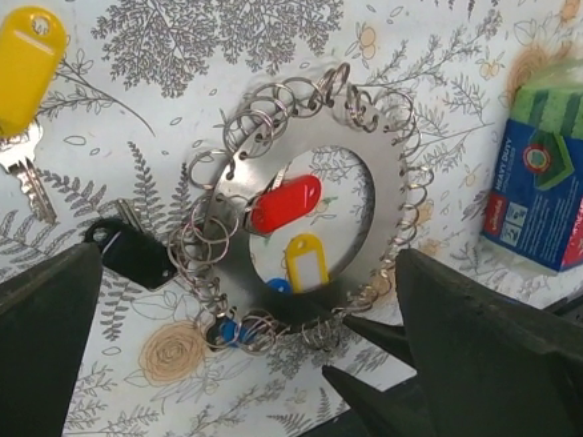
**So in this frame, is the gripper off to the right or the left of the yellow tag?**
Left.

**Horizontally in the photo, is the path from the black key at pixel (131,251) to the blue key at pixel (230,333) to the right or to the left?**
Right.

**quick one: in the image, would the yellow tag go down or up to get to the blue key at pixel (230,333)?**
Down.

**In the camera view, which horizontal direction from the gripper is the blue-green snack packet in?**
Right.

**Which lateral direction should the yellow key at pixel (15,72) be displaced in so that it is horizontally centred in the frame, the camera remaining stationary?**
Right.

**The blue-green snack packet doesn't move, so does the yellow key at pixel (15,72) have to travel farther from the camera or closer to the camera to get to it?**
Farther.

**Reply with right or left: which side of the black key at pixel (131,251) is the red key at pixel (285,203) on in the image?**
Right.

